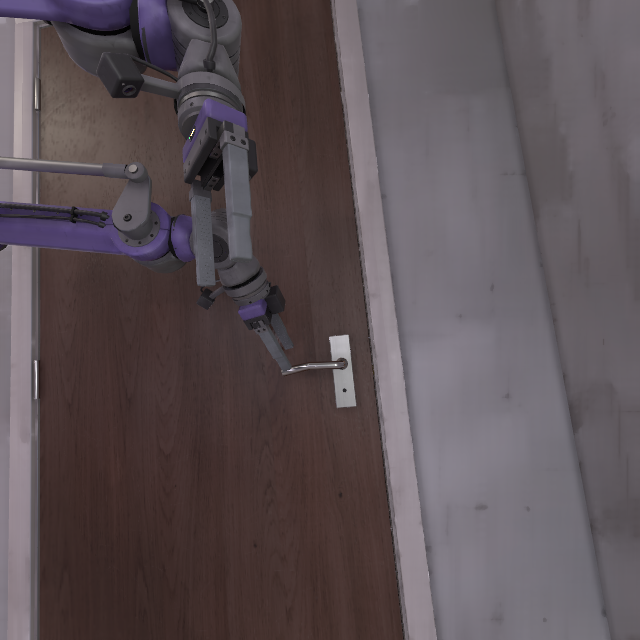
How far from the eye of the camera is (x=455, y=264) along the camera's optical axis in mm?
635

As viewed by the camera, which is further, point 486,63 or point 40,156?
point 40,156

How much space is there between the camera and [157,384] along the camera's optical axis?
69.0cm

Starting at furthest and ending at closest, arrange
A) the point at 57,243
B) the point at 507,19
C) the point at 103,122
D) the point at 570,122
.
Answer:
the point at 103,122
the point at 507,19
the point at 570,122
the point at 57,243

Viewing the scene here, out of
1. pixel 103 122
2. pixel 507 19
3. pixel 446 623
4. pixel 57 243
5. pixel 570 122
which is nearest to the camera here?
pixel 57 243

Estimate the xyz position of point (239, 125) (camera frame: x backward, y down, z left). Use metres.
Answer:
(-0.285, -0.181, 0.075)

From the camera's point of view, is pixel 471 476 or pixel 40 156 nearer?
pixel 471 476

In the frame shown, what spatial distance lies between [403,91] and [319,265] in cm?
43.5

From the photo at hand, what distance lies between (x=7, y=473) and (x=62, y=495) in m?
0.15

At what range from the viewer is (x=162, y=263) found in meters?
0.44

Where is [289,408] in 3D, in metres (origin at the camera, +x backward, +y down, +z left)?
(-0.649, 0.188, 0.065)

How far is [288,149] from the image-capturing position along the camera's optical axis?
0.71 m

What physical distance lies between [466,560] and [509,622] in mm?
123

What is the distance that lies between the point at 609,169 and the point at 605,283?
0.17 metres

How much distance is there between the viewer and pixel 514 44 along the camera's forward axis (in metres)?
0.63

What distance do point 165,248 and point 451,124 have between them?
644mm

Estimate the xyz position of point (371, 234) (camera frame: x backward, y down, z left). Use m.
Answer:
(-0.649, -0.181, -0.109)

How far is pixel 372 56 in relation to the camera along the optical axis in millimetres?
703

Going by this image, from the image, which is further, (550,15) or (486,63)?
(486,63)

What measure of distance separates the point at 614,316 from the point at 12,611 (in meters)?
1.29

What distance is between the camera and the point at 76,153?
2.545 ft

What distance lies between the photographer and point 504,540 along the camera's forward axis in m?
0.58

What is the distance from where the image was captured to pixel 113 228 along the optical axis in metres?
0.41
